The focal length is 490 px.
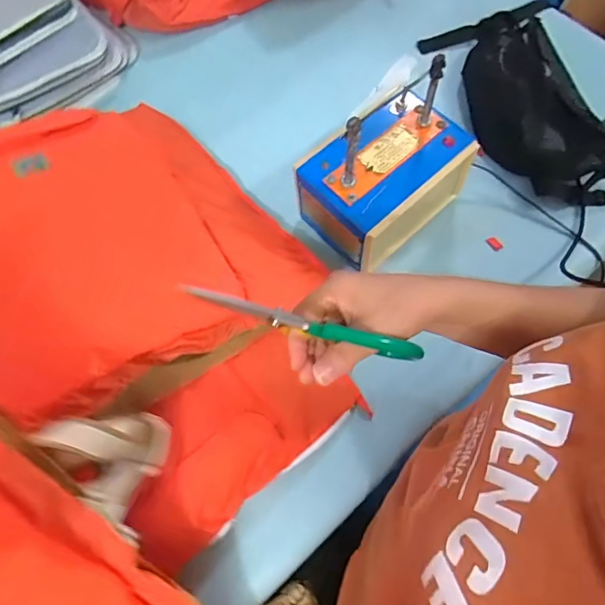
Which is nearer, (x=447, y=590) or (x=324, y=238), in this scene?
(x=447, y=590)

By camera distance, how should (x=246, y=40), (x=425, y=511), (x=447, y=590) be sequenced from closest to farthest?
1. (x=447, y=590)
2. (x=425, y=511)
3. (x=246, y=40)

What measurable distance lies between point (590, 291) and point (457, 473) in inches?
7.87

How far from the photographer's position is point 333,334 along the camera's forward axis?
0.324 meters

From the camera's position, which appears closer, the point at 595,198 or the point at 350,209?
the point at 350,209

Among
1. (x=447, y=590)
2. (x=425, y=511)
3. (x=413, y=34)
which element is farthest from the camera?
(x=413, y=34)

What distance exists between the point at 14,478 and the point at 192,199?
1.144 ft

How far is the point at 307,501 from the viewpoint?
1.754ft

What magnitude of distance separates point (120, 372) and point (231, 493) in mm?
159

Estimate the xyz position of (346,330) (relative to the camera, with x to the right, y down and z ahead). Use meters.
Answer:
(0.029, 0.017, 0.322)

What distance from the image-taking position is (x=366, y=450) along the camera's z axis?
1.754ft

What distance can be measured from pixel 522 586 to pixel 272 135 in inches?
25.53

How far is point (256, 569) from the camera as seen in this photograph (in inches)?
20.36

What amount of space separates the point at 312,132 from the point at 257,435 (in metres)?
0.450

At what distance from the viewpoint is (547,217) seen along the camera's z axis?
2.008 ft

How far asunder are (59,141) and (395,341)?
1.503ft

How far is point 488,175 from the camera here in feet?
2.016

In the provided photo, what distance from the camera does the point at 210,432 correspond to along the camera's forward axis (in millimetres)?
494

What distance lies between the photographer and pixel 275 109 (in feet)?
2.321

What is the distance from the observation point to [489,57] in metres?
0.664

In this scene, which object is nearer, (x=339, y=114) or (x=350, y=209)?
(x=350, y=209)

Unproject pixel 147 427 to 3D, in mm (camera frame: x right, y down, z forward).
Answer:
(-133, 105, 440)

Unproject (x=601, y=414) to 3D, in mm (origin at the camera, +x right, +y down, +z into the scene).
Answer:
(152, 56, 247)
